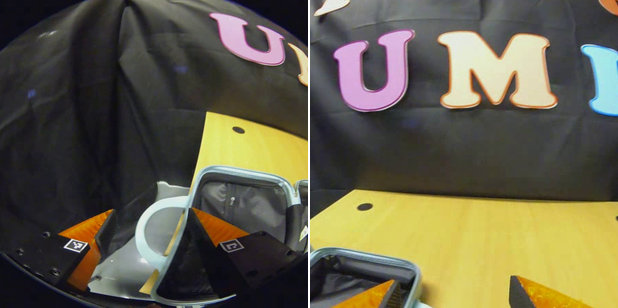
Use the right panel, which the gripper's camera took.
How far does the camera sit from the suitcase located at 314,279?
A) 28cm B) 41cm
A
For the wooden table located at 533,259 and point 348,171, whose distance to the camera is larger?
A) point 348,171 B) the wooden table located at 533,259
A
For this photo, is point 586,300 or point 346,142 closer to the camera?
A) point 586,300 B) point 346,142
A
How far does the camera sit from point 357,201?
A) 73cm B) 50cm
A
